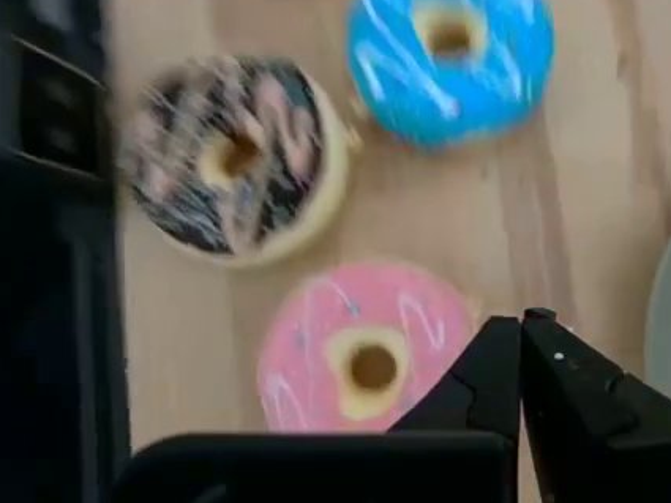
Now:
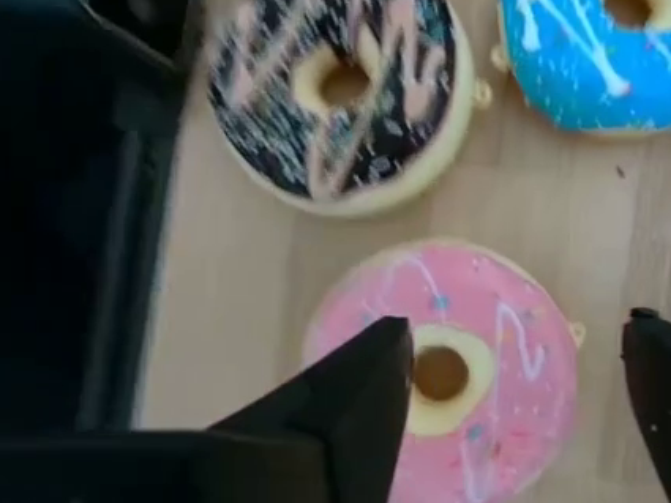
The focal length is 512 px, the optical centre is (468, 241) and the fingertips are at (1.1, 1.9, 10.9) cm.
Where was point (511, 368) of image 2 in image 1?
[420, 343]
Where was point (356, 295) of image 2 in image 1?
[289, 321]
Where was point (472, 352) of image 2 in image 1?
[389, 340]
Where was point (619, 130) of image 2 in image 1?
[463, 140]
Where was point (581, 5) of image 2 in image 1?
[409, 53]
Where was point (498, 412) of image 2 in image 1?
[417, 379]
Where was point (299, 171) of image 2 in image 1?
[217, 234]
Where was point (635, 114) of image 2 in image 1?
[471, 125]
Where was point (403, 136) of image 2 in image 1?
[294, 187]
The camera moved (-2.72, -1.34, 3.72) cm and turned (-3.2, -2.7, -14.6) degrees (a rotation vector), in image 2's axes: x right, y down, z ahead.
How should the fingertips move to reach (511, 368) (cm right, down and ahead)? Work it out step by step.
Same point in image 1: (420, 343)
Lens distortion: small
Corrected for the turn = (420, 343) rotated by (3.2, 2.7, 14.6) degrees = (424, 301)
Shift in x = 424 − 511 = -87 px
Pixels from centre = 424 − 468 = -44 px
Depth = (focal length × move right − pixels from centre × move ahead) ÷ shift = (512 × (-2.72) − (-44) × 3.72) ÷ (-87) = (-1392.64 − (-163.68)) ÷ (-87) = -1228.96 ÷ (-87) = 14.1 cm
Right of the camera = (x − centre x) × depth ÷ focal length = (511 − 468) × 14.1 ÷ 512 = 1.2 cm
Down from the camera = (y − centre y) × depth ÷ focal length = (368 − 241) × 14.1 ÷ 512 = 3.5 cm
Offset = (right, down, depth) − fingertips = (1.2, 3.5, 14.1) − (1.1, 1.9, 10.9) = (0.1, 1.6, 3.2) cm
Between the fingers? no
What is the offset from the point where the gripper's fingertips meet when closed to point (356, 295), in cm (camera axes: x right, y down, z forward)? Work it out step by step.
Same point in image 1: (289, 321)
Lens distortion: small
Corrected for the turn = (289, 321) rotated by (3.2, 2.7, 14.6) degrees = (306, 248)
Shift in x = 306 − 356 = -50 px
Pixels from centre = 306 − 468 = -162 px
Depth = (focal length × move right − pixels from centre × move ahead) ÷ shift = (512 × (-2.72) − (-162) × 3.72) ÷ (-50) = (-1392.64 − (-602.64)) ÷ (-50) = -790 ÷ (-50) = 15.8 cm
Right of the camera = (x − centre x) × depth ÷ focal length = (356 − 468) × 15.8 ÷ 512 = -3.5 cm
Down from the camera = (y − centre y) × depth ÷ focal length = (295 − 241) × 15.8 ÷ 512 = 1.7 cm
Offset = (right, down, depth) − fingertips = (-3.5, 1.7, 15.8) − (1.1, 1.9, 10.9) = (-4.6, -0.2, 4.9) cm
Between the fingers? no
